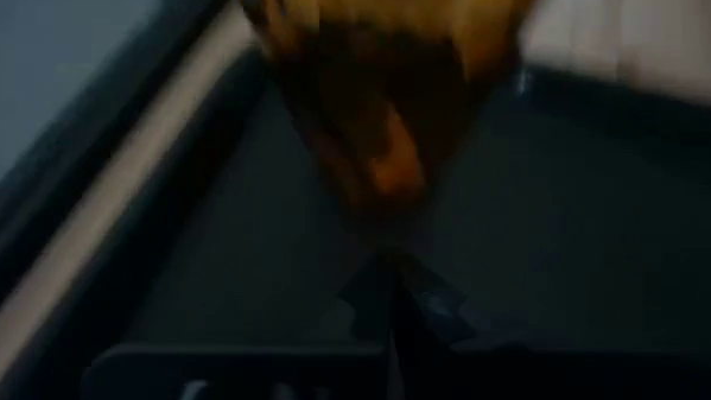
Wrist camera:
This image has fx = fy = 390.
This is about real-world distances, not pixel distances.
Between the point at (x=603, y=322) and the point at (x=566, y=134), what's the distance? approx. 9.4 centimetres
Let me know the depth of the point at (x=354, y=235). approx. 17.4 centimetres
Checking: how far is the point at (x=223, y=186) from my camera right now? approx. 18.7 centimetres
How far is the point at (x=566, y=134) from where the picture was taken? approx. 19.7 centimetres
